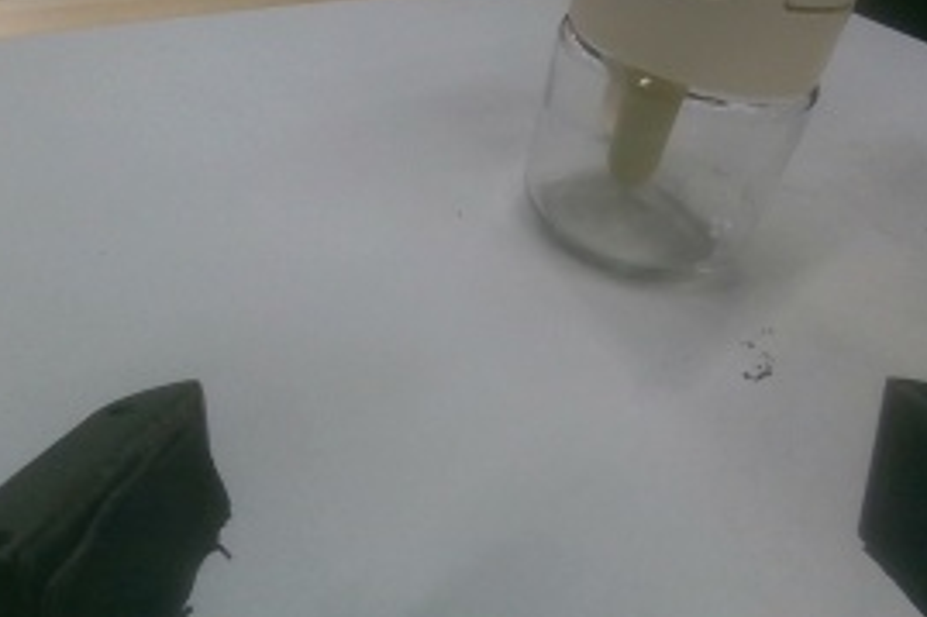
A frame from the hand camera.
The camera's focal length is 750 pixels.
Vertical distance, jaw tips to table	6.9 centimeters.
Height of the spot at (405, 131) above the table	0.0 centimeters.
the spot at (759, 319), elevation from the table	0.0 centimeters.
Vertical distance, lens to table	15.1 centimeters.
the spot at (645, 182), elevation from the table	3.8 centimeters.
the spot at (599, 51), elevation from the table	7.1 centimeters.
